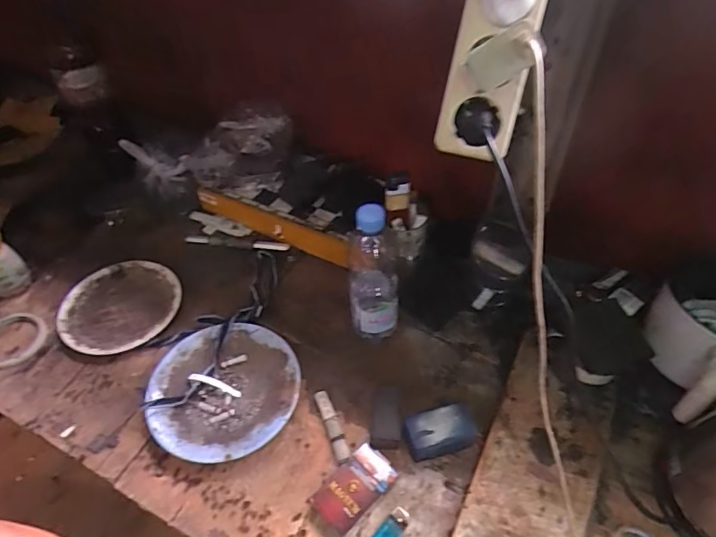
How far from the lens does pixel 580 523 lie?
524 millimetres

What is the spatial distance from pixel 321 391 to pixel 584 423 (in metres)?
0.338

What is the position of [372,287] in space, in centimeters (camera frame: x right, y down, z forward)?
(2.0, 2.5, 62.5)

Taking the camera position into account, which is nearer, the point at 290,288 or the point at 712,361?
the point at 712,361

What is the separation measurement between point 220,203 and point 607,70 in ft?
2.092

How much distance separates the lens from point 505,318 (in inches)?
27.09

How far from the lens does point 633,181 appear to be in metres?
0.606

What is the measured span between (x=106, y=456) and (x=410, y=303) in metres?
0.448

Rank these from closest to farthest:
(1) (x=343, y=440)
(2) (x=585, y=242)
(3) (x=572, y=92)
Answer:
1. (3) (x=572, y=92)
2. (1) (x=343, y=440)
3. (2) (x=585, y=242)

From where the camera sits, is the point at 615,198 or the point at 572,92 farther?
the point at 615,198

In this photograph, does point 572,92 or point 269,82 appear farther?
point 269,82

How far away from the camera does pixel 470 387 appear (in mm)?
640

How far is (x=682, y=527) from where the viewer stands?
1.722ft

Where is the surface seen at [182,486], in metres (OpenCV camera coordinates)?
(-0.210, 0.260, 0.580)

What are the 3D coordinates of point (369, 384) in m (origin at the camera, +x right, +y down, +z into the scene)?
(0.017, 0.159, 0.654)

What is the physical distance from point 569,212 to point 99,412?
2.253ft

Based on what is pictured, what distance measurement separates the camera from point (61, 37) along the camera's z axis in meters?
0.763

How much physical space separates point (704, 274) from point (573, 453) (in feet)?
1.048

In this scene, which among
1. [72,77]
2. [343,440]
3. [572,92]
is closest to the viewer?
[572,92]

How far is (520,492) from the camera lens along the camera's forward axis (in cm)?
54.7

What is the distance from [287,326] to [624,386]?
0.471 meters

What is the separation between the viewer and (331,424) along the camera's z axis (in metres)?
0.615

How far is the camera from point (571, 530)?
0.520m
